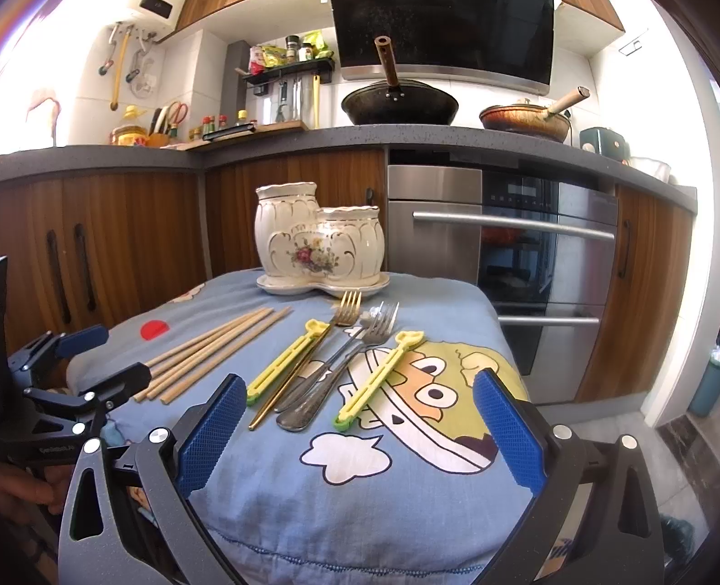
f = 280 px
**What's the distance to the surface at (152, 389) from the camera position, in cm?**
16.3

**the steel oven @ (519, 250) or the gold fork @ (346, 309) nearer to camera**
gold fork

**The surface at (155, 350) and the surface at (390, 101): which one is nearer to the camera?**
surface at (155, 350)

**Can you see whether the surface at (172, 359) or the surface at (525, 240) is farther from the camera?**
surface at (525, 240)

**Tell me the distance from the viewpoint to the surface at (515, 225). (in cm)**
48.7

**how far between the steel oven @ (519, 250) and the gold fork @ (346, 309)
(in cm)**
44.2

